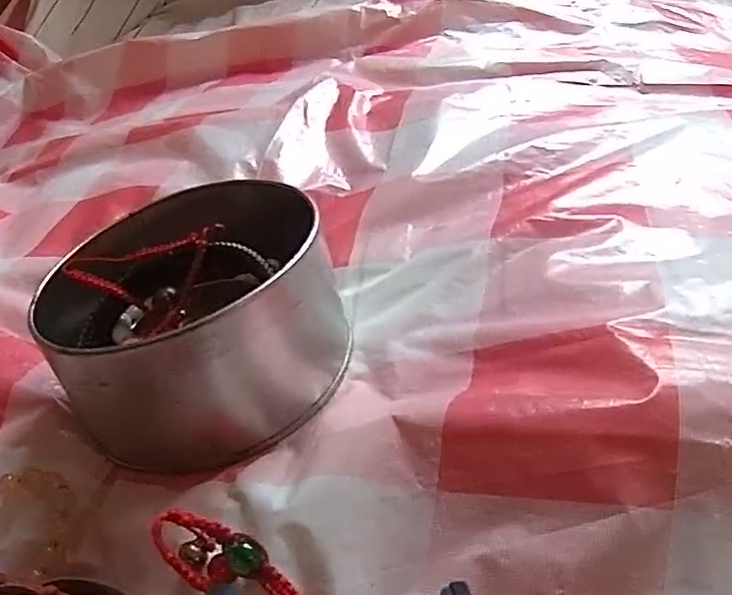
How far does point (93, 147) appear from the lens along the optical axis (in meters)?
0.36

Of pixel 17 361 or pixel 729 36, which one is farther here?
pixel 729 36

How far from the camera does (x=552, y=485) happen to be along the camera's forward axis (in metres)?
0.13

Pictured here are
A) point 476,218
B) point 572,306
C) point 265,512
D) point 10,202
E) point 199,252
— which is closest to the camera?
point 265,512

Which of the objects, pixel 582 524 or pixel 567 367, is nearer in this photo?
pixel 582 524

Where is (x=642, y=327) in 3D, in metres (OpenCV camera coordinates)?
(0.074, 0.005, 0.154)

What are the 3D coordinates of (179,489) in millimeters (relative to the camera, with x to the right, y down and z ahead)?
(-52, 52, 160)

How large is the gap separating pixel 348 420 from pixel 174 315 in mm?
72

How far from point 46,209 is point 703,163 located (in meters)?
0.33

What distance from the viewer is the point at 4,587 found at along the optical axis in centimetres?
13.3

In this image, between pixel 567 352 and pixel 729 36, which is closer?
pixel 567 352

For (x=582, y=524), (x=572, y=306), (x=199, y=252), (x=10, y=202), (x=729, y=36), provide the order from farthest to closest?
(x=729, y=36) > (x=10, y=202) > (x=199, y=252) > (x=572, y=306) > (x=582, y=524)

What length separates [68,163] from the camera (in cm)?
35.9

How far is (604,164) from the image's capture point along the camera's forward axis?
24.0 cm

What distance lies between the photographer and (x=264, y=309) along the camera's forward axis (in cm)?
15.8

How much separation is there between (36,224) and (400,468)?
0.26 meters

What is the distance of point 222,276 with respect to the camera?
0.20 metres

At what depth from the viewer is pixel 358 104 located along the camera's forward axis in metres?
0.34

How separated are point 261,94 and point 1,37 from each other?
0.37 metres

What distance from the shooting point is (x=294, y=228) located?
20.0 cm

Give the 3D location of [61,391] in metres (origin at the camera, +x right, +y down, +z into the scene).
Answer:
(-0.108, 0.029, 0.200)

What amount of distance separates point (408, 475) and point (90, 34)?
0.72m

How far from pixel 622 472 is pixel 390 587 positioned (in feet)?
0.19
